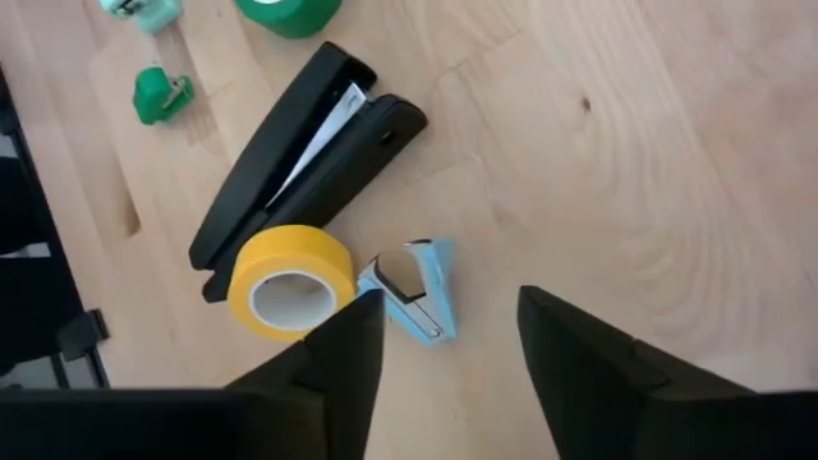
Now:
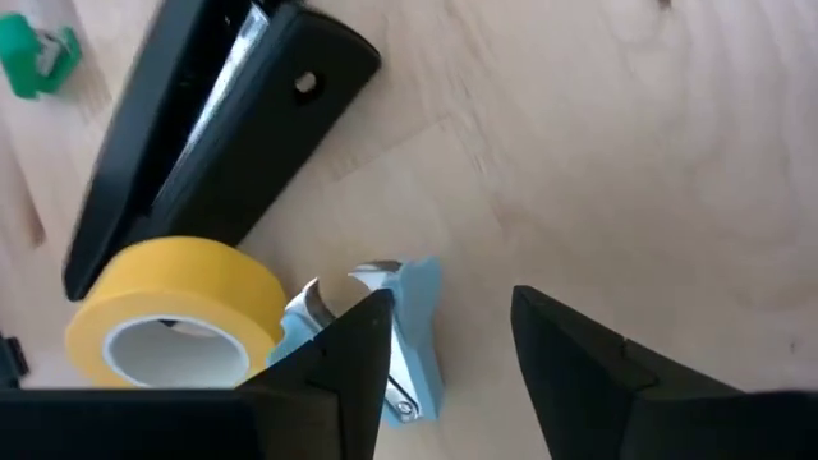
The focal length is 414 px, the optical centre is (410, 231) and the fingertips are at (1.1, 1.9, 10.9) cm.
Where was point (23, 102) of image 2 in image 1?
[141, 126]
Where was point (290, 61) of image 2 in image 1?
[385, 126]
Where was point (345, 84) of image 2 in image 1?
[405, 136]
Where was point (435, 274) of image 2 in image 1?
[454, 246]
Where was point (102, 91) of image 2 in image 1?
[210, 122]
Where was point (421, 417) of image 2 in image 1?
[445, 338]
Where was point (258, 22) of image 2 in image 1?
[360, 98]
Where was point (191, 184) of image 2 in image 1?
[310, 192]
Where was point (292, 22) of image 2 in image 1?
[392, 106]
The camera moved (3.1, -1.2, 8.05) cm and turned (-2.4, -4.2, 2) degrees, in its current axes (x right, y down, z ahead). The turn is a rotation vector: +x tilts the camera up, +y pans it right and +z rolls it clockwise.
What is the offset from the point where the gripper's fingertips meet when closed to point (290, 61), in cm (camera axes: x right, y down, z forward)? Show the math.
Match in image 1: (385, 126)
Lens distortion: small
Without the rotation = (385, 126) rotated by (2.4, 4.2, -2) degrees = (411, 108)
Disparity in x = 411 − 290 = 121 px
Pixels from centre = 411 − 410 = 1 px
Depth = (focal length × move right − pixels from centre × move ahead) / disparity = (414 × 3.1 − 1 × 8.05) / 121 = (1283.4 − 8.05) / 121 = 1275.35 / 121 = 10.5 cm
Right of the camera = (x − centre x) × depth / focal length = (290 − 410) × 10.5 / 414 = -3.0 cm
Down from the camera = (y − centre y) × depth / focal length = (61 − 231) × 10.5 / 414 = -4.3 cm
From the fingertips = (right, down, depth) − fingertips = (-3.0, -4.3, 10.5) − (1.1, 1.9, 10.9) = (-4.1, -6.2, -0.4) cm
Between the fingers? no
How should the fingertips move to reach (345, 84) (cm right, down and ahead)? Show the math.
Match in image 1: (405, 136)
Lens distortion: small
Without the rotation = (405, 136) rotated by (2.4, 4.2, -2) degrees = (432, 117)
Disparity in x = 432 − 345 = 87 px
Pixels from centre = 432 − 410 = 22 px
Depth = (focal length × move right − pixels from centre × move ahead) / disparity = (414 × 3.1 − 22 × 8.05) / 87 = (1283.4 − 177.1) / 87 = 1106.3 / 87 = 12.7 cm
Right of the camera = (x − centre x) × depth / focal length = (345 − 410) × 12.7 / 414 = -2.0 cm
Down from the camera = (y − centre y) × depth / focal length = (84 − 231) × 12.7 / 414 = -4.5 cm
From the fingertips = (right, down, depth) − fingertips = (-2.0, -4.5, 12.7) − (1.1, 1.9, 10.9) = (-3.1, -6.4, 1.8) cm
Between the fingers? no
